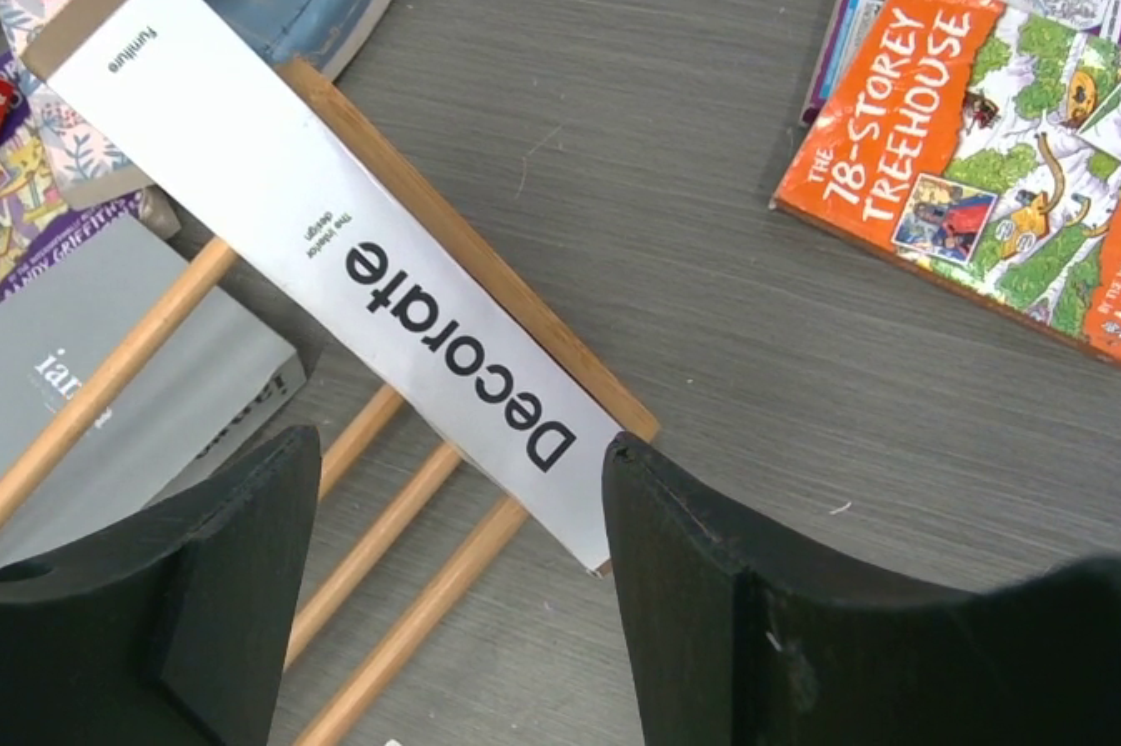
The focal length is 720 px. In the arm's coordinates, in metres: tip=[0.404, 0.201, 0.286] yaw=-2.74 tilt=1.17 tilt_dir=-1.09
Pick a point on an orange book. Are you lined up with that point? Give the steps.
Orange book: pixel (991, 162)
Where the gripper would land if lowered straight down: (497, 479)
Offset right in the picture ≈ 0.237 m
Offset up in the picture ≈ 0.172 m
Picture right, in the arm's axes = (cos(yaw), sin(yaw)) = (cos(-2.74), sin(-2.74)) = (-0.920, -0.391)
Picture up, in the arm's axes = (-sin(yaw), cos(yaw)) = (0.391, -0.920)
Move = offset right · picture right + offset up · picture up = 0.237 · (-0.920, -0.391) + 0.172 · (0.391, -0.920) = (-0.151, -0.251) m
New position = tip + move = (0.404, 0.201) + (-0.151, -0.251) = (0.253, -0.050) m
Distance to move = √((-0.151)² + (-0.251)²) = 0.293 m
Lined up (within 0.02 m)? 0.293 ≥ 0.02, so no
